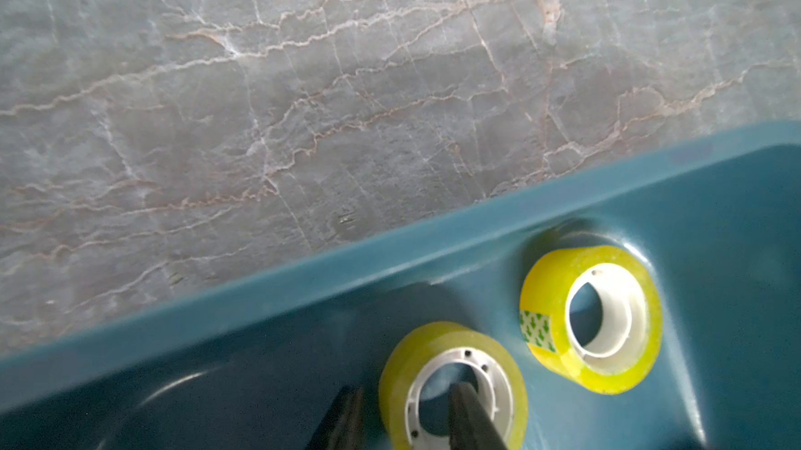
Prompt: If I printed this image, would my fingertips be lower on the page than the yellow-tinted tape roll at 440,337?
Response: yes

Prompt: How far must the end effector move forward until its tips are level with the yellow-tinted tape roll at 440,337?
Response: 0.9 cm

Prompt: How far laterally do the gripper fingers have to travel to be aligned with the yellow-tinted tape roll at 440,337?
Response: 1.3 cm right

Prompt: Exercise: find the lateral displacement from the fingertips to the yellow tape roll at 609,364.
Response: 7.7 cm right

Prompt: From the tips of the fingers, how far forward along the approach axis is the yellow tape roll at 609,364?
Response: 1.7 cm

